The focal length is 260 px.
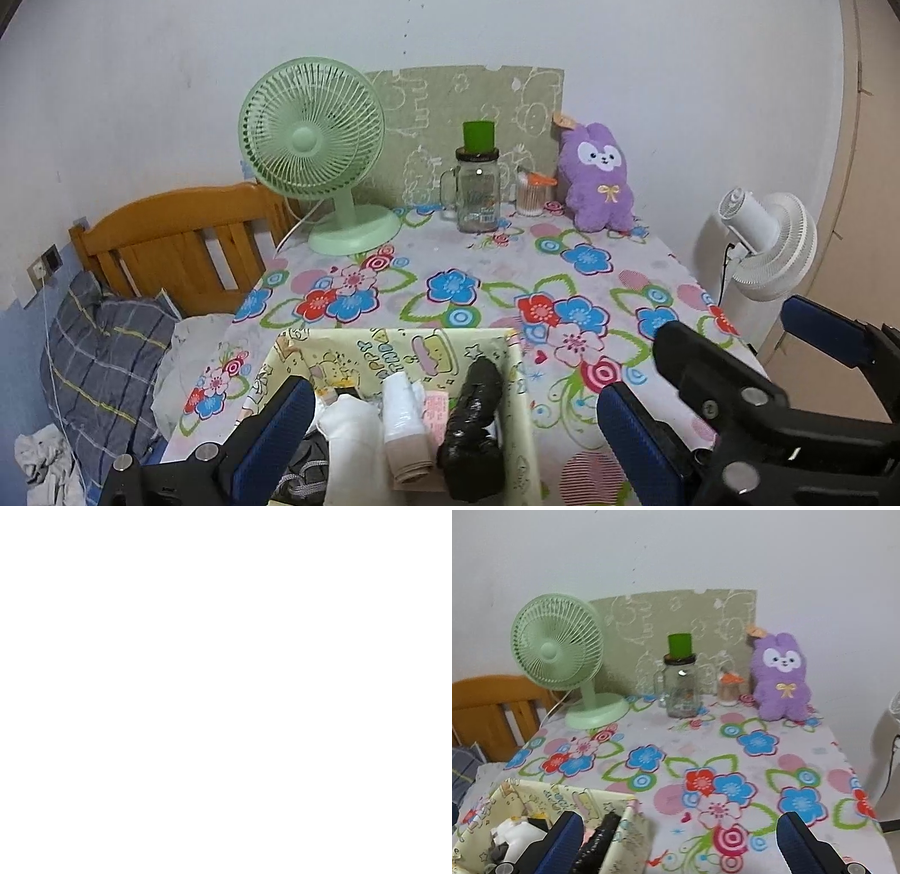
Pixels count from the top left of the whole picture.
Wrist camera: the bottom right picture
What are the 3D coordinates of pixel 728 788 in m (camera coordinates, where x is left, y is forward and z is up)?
(-0.082, 0.384, -0.148)

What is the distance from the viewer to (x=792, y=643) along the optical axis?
1.975ft

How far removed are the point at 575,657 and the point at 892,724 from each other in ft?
3.12

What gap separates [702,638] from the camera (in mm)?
671

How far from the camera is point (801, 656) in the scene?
0.58 m

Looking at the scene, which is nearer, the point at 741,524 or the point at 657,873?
the point at 657,873

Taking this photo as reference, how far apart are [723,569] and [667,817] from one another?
0.56 m

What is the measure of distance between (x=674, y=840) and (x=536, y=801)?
192 millimetres

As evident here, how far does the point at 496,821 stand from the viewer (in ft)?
0.81

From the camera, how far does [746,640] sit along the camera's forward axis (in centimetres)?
65.7

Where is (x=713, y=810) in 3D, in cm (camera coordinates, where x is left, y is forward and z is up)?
(-5.3, 34.3, -16.6)

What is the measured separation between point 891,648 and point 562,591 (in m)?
0.95

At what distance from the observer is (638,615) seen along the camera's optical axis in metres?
0.67

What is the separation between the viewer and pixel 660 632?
0.68 metres

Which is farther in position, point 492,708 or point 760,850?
point 492,708

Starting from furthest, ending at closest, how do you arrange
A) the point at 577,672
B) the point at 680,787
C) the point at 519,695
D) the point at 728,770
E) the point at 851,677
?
the point at 519,695, the point at 851,677, the point at 577,672, the point at 728,770, the point at 680,787

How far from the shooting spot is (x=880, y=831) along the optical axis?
0.26 meters

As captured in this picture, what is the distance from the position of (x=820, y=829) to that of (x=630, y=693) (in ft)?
1.97

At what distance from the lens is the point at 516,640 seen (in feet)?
1.60

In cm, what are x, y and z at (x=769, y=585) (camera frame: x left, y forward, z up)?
(-22.6, 59.3, 27.4)

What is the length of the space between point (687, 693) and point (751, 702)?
0.18 m

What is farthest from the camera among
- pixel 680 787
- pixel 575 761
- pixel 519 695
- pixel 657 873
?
pixel 519 695
